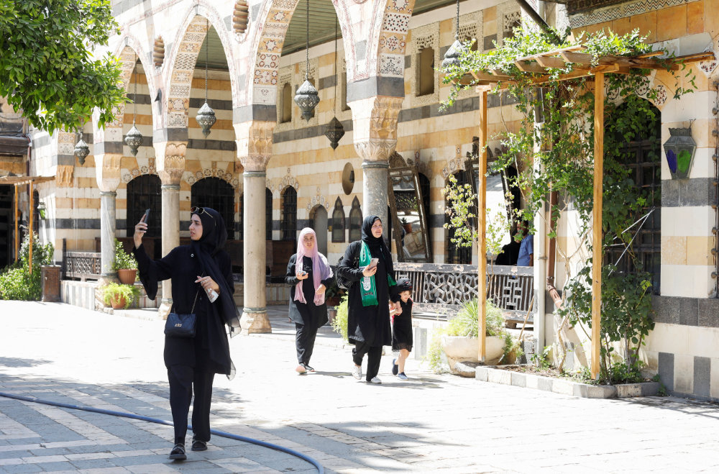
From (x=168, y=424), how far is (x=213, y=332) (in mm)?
1221

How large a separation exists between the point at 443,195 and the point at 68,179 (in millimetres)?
10879

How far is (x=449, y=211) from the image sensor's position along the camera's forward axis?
11.2 meters

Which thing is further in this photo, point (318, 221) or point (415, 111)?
point (318, 221)

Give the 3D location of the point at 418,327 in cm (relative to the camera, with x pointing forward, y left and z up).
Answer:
(1152, -72, -112)

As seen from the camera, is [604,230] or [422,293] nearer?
[604,230]

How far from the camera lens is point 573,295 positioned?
29.7 ft

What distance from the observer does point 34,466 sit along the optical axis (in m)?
5.60

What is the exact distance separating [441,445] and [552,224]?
385 centimetres

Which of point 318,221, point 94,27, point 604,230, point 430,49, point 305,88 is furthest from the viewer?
point 318,221

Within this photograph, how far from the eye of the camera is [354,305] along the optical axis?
9.52 meters

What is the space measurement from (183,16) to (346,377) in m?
8.63

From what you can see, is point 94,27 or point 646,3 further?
point 94,27

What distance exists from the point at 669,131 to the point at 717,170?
0.58m

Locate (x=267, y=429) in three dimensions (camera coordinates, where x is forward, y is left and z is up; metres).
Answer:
(6.96, 0.68, -1.44)

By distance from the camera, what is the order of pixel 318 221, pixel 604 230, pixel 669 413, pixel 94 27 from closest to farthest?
pixel 669 413 < pixel 604 230 < pixel 94 27 < pixel 318 221

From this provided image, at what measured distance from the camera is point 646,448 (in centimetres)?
625

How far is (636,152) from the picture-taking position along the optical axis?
9055 mm

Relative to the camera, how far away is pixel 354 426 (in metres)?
7.11

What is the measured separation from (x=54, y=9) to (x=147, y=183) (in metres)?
13.0

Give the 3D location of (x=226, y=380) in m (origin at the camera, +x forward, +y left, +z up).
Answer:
(9.73, 1.38, -1.50)

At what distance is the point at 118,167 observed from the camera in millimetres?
19297

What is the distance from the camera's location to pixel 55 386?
924cm
